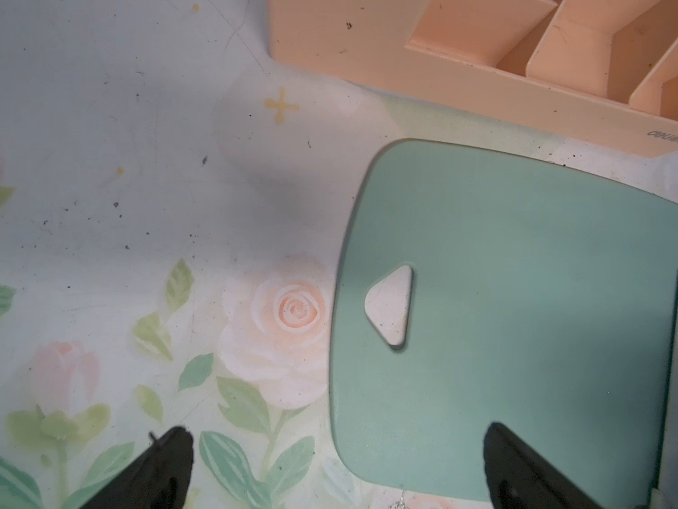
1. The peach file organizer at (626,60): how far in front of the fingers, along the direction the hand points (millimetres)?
185 millimetres forward.
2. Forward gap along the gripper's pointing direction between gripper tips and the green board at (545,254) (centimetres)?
15.0 centimetres.
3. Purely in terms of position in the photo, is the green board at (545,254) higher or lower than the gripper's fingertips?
The green board at (545,254) is higher in the photo.
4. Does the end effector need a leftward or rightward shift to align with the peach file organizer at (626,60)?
Right, judging by the image.
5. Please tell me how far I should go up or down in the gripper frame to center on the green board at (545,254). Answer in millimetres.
Shift 27 millimetres down.
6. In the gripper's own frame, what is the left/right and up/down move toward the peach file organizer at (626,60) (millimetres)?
Move 203 millimetres right and 102 millimetres up.
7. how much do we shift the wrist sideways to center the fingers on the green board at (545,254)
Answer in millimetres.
Close to 164 millimetres right.
